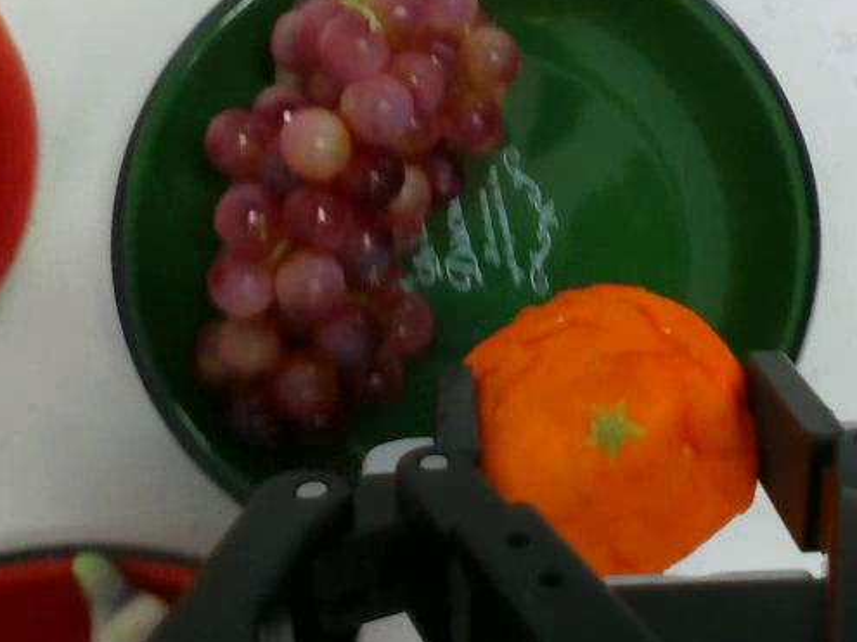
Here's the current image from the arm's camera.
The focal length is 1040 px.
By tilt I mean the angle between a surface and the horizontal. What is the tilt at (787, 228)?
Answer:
Approximately 56 deg.
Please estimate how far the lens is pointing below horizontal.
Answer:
Approximately 80 deg.
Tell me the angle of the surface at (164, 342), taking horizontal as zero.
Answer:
Approximately 54 deg.
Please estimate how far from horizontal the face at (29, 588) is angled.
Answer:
Approximately 41 deg.
